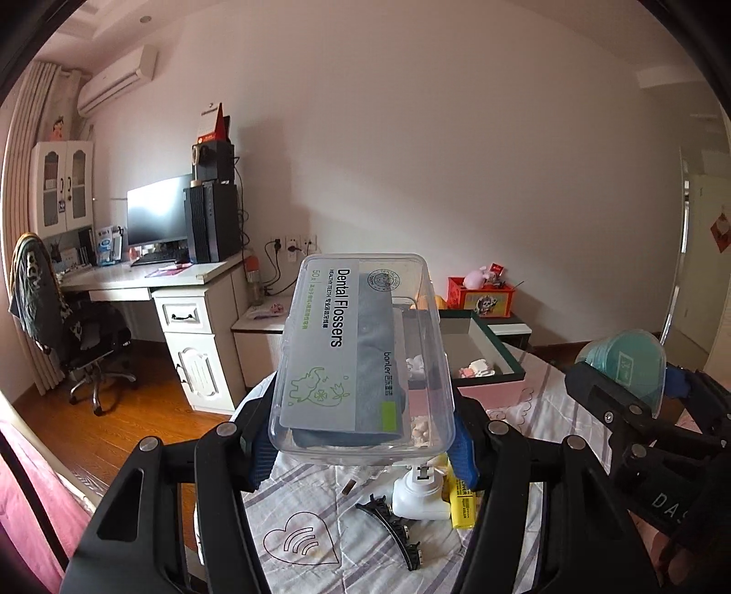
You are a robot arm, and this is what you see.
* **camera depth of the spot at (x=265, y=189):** 137.7cm.
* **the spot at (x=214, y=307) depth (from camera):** 108.3cm.
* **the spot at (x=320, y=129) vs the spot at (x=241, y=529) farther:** The spot at (x=320, y=129).
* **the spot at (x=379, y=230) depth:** 145.6cm.
